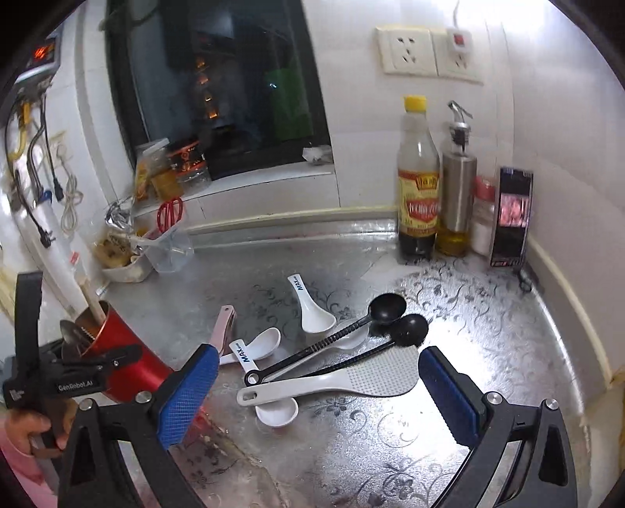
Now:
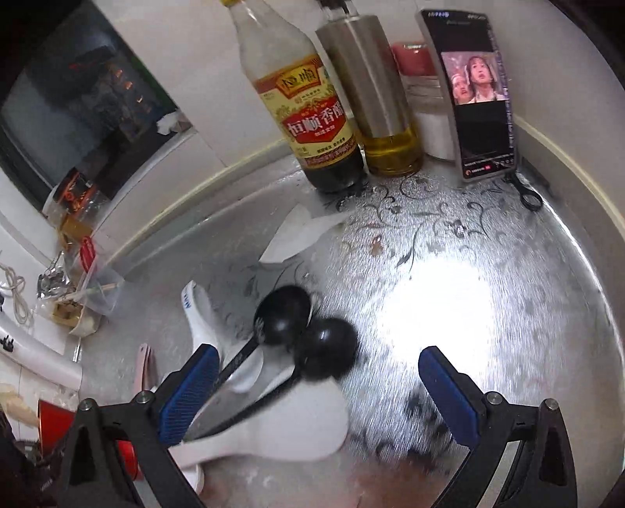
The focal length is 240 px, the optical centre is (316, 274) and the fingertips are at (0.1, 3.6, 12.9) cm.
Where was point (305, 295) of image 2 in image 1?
[403, 300]
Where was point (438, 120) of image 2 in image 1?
[485, 230]
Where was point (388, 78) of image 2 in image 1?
[468, 197]
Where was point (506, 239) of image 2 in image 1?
[506, 302]
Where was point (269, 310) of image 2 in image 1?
[377, 304]
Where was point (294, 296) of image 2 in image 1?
[397, 299]
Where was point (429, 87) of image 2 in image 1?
[487, 209]
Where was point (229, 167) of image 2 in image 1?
[343, 209]
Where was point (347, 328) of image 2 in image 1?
[425, 323]
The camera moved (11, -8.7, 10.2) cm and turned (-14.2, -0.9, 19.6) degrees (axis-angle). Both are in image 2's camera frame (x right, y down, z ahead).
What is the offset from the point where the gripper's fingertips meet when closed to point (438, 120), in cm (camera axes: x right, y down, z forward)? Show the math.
Same point in image 1: (485, 230)
Lens distortion: too large to triangulate
Depth ≈ 16.8 cm
Right of the camera ≈ 11.4 cm
Down from the camera ≈ -14.4 cm
Offset = (right, down, depth) - fingertips = (11.4, -14.4, 16.8) - (0.1, 3.6, 12.9) = (11.3, -18.0, 3.9) cm
If I closed now, would that point be between the fingertips? no
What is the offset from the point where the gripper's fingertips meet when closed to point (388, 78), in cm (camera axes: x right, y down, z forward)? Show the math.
Same point in image 1: (468, 197)
Lens distortion: too large to triangulate
Depth ≈ 14.8 cm
Right of the camera ≈ 6.3 cm
Down from the camera ≈ -16.9 cm
Offset = (right, down, depth) - fingertips = (6.3, -16.9, 14.8) - (0.1, 3.6, 12.9) = (6.2, -20.5, 1.9) cm
If I closed now, would that point be between the fingertips? no
